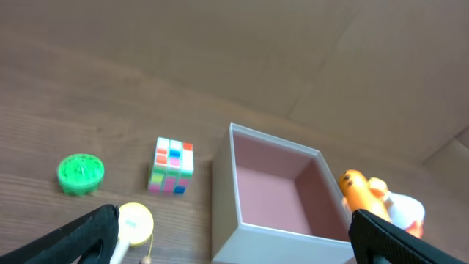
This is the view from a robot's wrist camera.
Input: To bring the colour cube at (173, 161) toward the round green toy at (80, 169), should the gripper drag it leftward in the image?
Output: Yes
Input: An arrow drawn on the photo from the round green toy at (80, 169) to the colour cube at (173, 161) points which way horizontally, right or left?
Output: Right
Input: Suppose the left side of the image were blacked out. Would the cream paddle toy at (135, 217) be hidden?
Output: Yes
